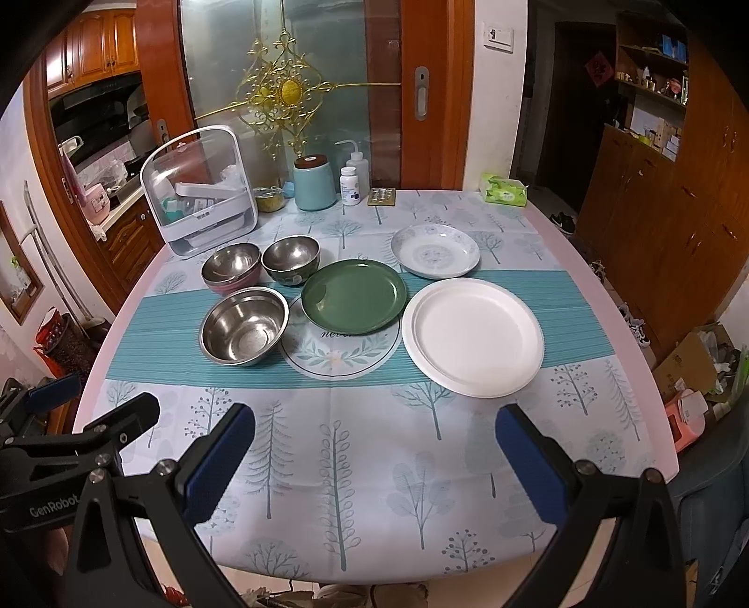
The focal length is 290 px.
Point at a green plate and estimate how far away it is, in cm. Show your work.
Pixel: (349, 296)
Edge pixels: (301, 296), (406, 296)
Span in the image = 406 - 301 = 105 px
Physical span ≈ 17.4 cm
Depth = focal length · physical span / span in the image = 290 · 17.4 / 105 = 48.1 cm
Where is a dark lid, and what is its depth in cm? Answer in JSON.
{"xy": [310, 161], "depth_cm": 62.5}
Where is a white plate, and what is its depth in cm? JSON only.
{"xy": [469, 332], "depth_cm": 43.0}
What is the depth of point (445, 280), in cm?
48.3
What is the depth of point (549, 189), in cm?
263.5
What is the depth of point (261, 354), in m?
0.360
